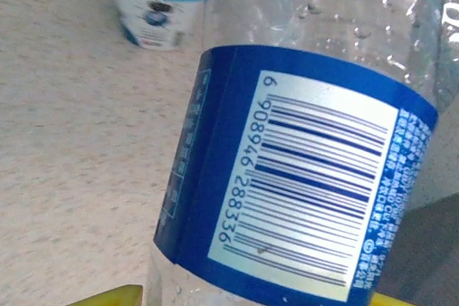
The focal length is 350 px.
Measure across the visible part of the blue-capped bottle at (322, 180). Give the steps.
Real size ~ 4.5 cm
Opposite edges: (178, 149), (406, 198)
Size in the image = sqrt((406 - 178)**2 + (198 - 149)**2) = 233 px
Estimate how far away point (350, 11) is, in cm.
6.6
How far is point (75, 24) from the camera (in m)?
0.34
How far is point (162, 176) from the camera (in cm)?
32.1
